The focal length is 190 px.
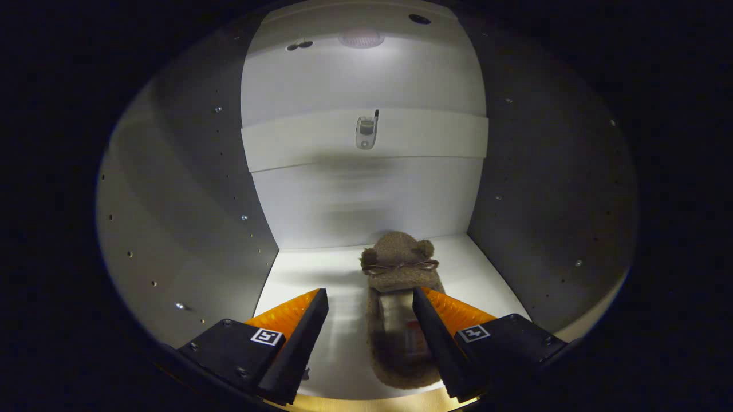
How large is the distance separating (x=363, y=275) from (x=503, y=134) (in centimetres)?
28.5

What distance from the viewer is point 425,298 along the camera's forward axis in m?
0.122

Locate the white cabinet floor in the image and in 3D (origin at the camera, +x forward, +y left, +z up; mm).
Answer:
(309, 274), at (241, 87, -98)

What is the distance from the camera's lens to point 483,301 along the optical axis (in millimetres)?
174

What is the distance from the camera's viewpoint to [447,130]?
0.206 metres

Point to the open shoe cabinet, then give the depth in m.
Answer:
[367, 195], 0.252 m

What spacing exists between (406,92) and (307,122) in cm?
12.6

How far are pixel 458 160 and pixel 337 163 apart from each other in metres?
0.164

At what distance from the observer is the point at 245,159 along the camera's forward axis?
20.2cm

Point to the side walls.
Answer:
(188, 228)

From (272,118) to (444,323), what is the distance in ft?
0.920

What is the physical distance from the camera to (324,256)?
0.278 metres

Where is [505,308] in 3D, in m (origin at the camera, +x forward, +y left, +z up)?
(0.155, -0.165, -0.134)

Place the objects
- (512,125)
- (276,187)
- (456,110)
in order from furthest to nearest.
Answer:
1. (276,187)
2. (456,110)
3. (512,125)

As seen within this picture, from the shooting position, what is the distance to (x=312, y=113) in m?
0.184

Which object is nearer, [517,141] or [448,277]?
[517,141]

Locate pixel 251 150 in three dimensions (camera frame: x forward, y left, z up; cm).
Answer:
(19.8, 15.9, 9.5)

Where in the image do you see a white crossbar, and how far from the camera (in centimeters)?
[435,134], 21.0 centimeters

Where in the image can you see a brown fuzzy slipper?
(398, 309)

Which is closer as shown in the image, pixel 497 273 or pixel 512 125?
pixel 512 125

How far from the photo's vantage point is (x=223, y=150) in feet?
0.497

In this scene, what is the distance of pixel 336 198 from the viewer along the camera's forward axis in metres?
0.250

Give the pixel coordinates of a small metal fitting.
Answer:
[306, 375]
